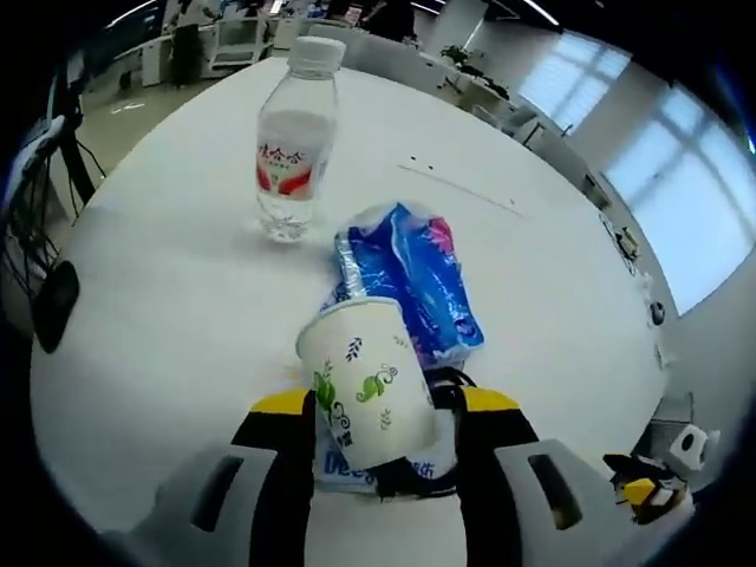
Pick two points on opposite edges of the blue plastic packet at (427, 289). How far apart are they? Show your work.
Physical size ≈ 14.7 cm
Edge pixels: (341, 230), (477, 323)
Size in the image = √((477 - 341)² + (323 - 230)²) = 165 px
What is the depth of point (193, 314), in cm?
15.8
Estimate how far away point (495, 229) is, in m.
0.37
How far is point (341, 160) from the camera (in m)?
0.32
